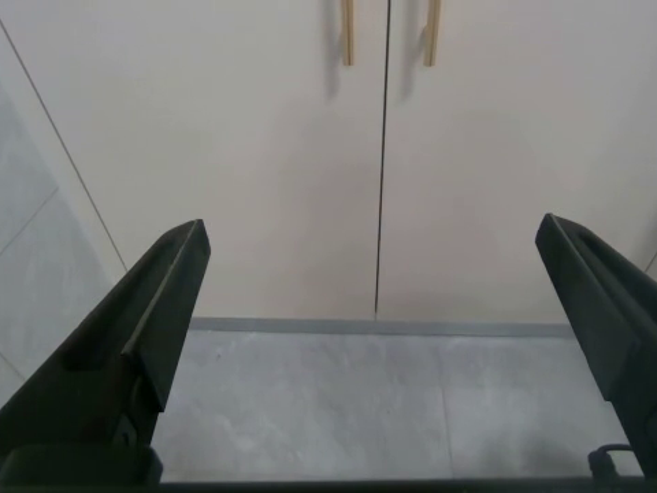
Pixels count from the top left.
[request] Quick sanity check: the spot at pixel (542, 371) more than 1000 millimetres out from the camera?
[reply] No
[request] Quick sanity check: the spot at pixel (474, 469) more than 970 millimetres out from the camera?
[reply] No
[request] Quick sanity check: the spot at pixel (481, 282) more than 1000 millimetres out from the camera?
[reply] No
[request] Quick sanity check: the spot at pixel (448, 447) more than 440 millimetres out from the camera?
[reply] Yes
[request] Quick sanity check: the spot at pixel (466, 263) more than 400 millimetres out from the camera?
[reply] Yes
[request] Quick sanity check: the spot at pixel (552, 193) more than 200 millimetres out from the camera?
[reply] Yes
